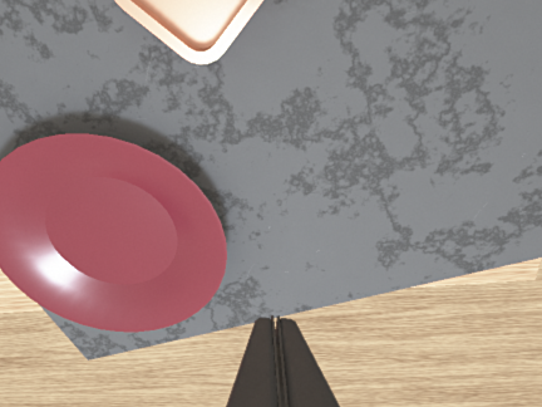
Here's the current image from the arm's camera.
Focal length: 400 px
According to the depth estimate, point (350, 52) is 22.6 cm from the camera.
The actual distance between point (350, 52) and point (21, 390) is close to 237.5 cm.
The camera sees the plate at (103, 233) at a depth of 28.6 cm.
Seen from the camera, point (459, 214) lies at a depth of 28.6 cm.
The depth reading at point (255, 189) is 27.3 cm.
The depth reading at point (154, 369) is 184.3 cm.
